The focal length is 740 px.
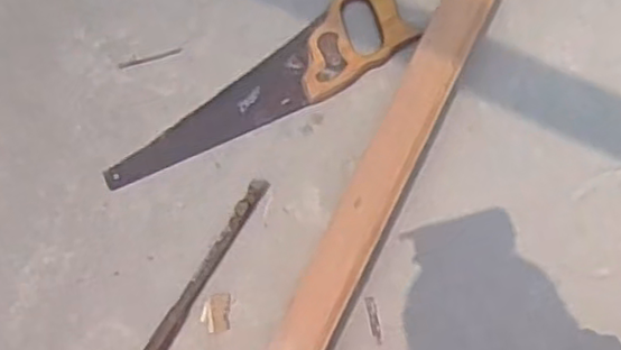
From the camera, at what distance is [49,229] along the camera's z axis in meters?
0.83

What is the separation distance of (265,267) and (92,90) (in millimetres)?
295

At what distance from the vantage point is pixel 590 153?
88.6 cm

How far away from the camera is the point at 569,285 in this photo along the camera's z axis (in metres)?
0.86

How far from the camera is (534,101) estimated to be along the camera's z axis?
2.944ft

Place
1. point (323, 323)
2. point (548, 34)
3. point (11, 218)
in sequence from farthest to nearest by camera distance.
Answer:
point (548, 34)
point (11, 218)
point (323, 323)

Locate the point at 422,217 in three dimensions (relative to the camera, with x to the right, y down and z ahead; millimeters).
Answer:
(124, 49, 864)

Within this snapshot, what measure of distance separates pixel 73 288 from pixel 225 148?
0.790 feet

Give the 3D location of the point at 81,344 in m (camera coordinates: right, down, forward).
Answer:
(-0.263, 0.195, 0.818)

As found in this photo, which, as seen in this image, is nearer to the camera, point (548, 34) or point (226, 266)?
point (226, 266)

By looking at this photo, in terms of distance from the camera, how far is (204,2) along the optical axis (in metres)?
0.90

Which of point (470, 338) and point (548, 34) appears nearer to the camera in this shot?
point (470, 338)

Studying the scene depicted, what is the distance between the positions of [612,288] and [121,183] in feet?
1.84

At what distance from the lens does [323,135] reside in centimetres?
88.3

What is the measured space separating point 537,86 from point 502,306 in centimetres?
25.5

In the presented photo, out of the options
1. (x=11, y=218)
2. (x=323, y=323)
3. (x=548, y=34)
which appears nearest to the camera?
(x=323, y=323)

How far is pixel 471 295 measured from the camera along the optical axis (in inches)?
33.65

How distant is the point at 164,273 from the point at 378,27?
0.38 m

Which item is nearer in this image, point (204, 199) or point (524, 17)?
point (204, 199)

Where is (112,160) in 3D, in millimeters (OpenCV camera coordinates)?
(-233, -17, 858)

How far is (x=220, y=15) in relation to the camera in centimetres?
90.0

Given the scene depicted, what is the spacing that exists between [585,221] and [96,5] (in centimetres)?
61.9

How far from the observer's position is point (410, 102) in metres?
0.78
